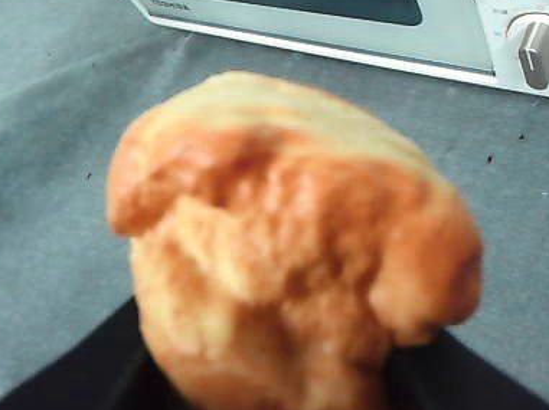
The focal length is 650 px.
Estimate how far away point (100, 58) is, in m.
0.591
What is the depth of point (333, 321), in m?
0.077
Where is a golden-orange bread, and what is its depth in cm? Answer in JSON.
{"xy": [303, 243], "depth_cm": 7.6}
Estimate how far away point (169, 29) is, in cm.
57.1
